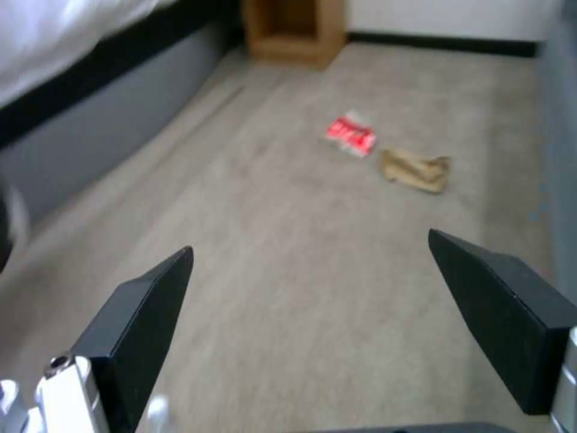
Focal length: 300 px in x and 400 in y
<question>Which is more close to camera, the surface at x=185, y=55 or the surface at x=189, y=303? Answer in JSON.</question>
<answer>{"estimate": "surface at x=189, y=303"}</answer>
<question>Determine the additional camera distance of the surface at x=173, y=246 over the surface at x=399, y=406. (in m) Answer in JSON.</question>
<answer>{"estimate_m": 0.276}</answer>
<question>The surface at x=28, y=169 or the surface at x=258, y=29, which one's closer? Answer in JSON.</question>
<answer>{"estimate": "surface at x=28, y=169"}</answer>
